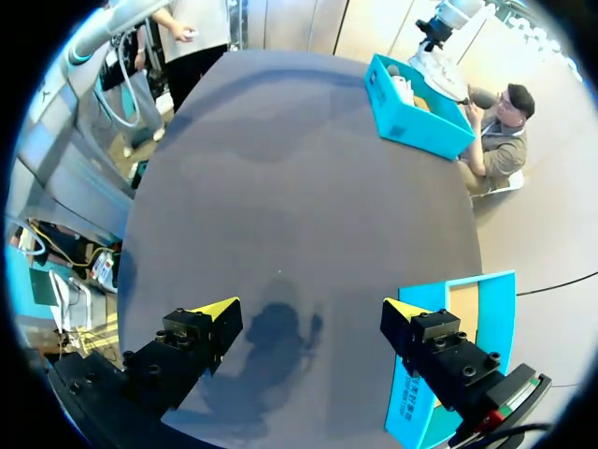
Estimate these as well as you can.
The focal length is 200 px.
<question>Is the point at x=277, y=104 at a shallower depth than the point at x=357, y=392? True or false?</question>
<answer>False</answer>
<question>The point at x=381, y=233 nearer to the lens than the point at x=303, y=347? True or false?</question>
<answer>False</answer>
<question>From where this photo was taken, how far away is the point at x=283, y=238? Use centimetres. No need to be exact.</question>
<answer>~37 cm</answer>
<question>Report the point-to-point distance between the point at x=357, y=392 and the point at x=303, y=347. Use centimetres. No need to be exact.</question>
<answer>~16 cm</answer>
